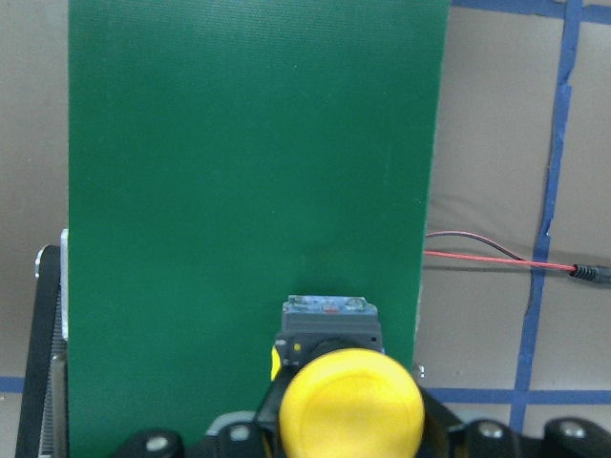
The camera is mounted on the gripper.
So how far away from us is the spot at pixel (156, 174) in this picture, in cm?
17.9
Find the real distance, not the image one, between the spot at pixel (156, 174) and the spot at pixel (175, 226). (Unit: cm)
2.2
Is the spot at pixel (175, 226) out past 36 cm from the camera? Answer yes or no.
No.
